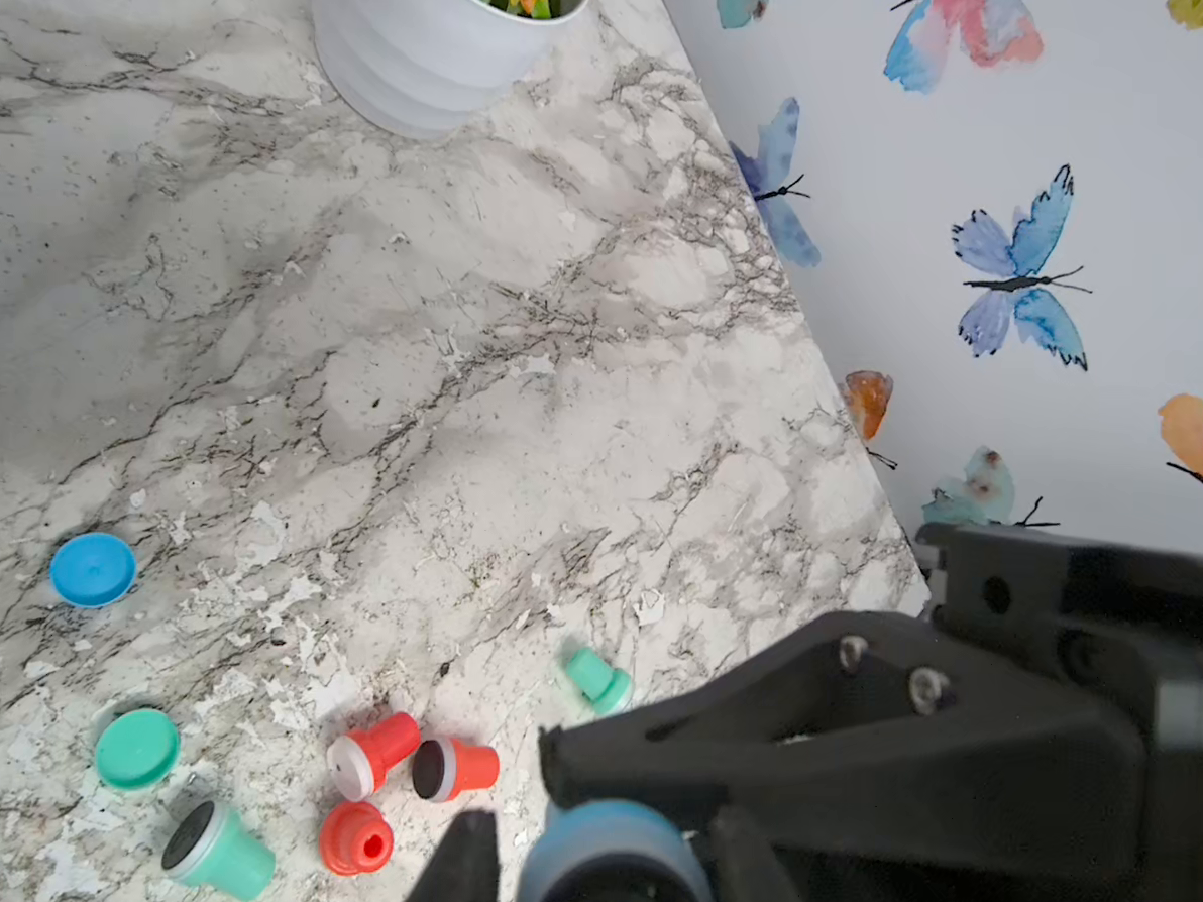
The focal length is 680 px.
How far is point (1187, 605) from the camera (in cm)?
9.8
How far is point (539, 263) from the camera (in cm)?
43.6
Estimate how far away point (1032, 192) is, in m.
0.516
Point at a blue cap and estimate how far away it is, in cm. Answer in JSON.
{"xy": [96, 563], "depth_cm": 26.1}
